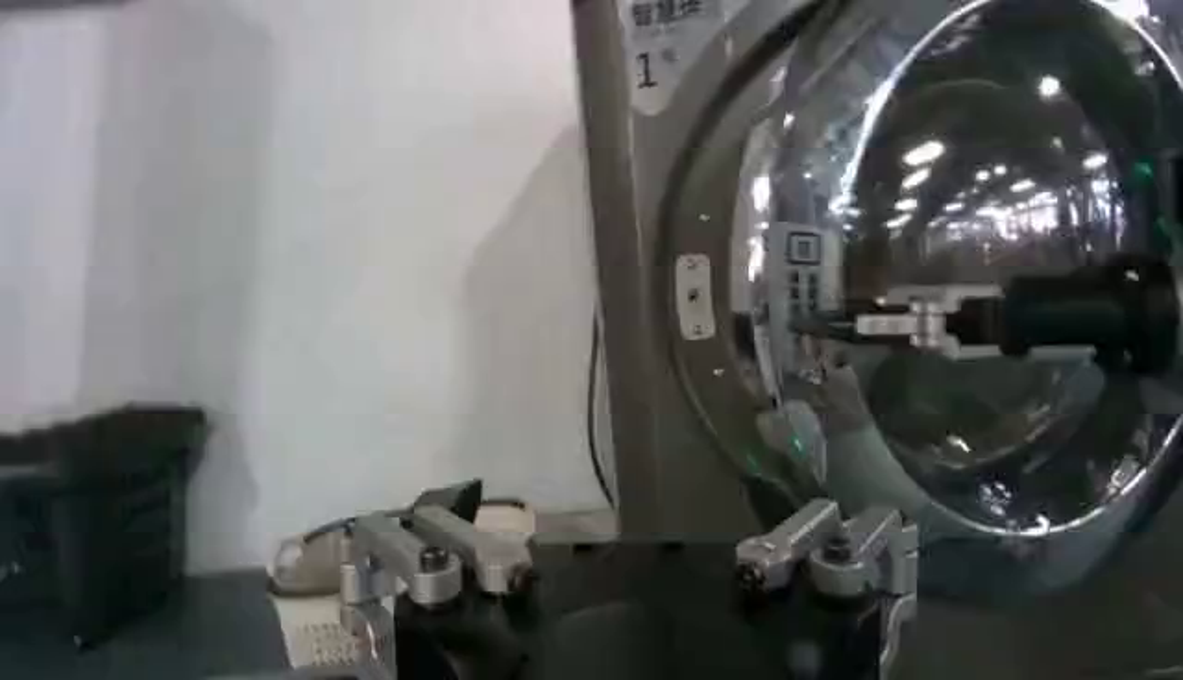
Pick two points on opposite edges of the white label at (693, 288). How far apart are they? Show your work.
True span ~ 8.4 cm
Edges: (691, 255), (698, 339)
Apparent span = sqrt((698 - 691)**2 + (339 - 255)**2) = 84 px
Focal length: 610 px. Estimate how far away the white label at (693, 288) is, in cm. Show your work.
Depth = focal length * true span / apparent span = 610 * 8.4 / 84 = 61.0 cm
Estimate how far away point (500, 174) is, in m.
1.325
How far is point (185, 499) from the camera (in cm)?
140.8
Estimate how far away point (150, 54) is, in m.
1.319
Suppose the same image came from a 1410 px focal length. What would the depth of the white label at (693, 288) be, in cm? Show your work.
Depth = focal length * true span / apparent span = 1410 * 8.4 / 84 = 141.0 cm
